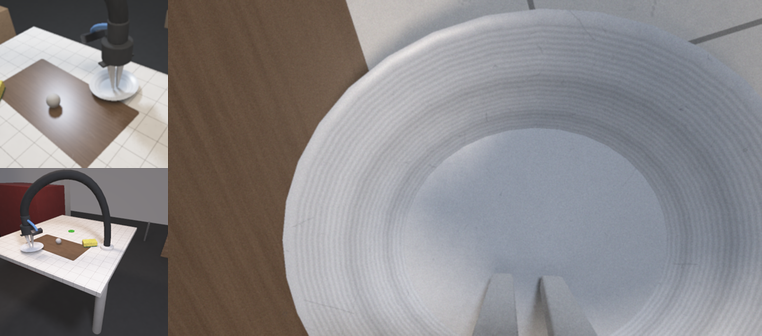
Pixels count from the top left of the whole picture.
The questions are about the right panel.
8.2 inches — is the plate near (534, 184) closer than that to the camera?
yes

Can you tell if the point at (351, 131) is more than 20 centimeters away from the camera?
no

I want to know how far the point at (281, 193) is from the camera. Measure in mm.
about 143 millimeters

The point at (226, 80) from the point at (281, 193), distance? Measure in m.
about 0.04 meters

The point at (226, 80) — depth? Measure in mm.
about 132 millimeters

